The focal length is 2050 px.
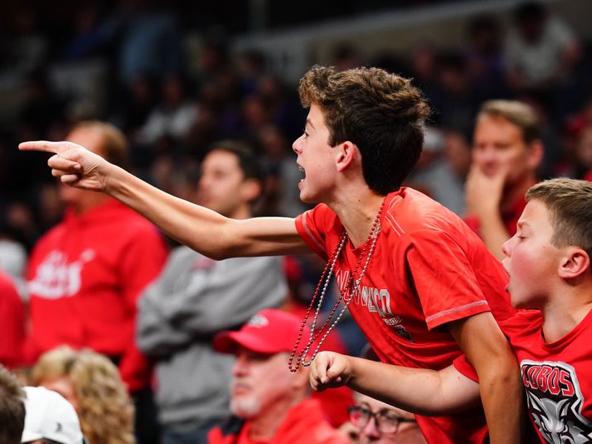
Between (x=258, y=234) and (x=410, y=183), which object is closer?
(x=258, y=234)

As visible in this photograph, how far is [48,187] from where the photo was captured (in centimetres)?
1882

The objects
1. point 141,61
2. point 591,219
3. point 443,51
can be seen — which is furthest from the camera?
point 141,61

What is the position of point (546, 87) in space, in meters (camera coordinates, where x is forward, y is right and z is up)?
(15.81, 1.93, 1.03)

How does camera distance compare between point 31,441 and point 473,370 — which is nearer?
point 473,370

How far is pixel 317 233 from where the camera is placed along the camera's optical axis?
6117mm

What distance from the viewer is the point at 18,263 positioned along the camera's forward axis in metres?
16.4

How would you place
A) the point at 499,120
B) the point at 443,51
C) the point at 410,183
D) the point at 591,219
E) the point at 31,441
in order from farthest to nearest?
the point at 443,51, the point at 410,183, the point at 499,120, the point at 31,441, the point at 591,219

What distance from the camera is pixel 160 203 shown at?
19.7 ft

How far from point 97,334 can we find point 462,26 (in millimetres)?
10835

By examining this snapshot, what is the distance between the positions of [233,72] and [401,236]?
1509 cm

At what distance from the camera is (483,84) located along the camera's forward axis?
16666mm

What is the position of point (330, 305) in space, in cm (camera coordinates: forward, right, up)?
(1144, 19, -46)

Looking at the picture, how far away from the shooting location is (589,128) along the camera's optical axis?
40.2 feet

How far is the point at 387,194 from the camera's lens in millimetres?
5663

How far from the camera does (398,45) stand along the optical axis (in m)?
21.2

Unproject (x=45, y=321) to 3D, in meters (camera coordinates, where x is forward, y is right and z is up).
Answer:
(10.26, -1.25, -0.50)

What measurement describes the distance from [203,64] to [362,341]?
11.2m

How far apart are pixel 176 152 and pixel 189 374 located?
918 cm

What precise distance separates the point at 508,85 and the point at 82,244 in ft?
21.4

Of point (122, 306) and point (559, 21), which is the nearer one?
point (122, 306)

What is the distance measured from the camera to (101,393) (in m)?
7.89

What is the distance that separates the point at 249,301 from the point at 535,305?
4.46 metres
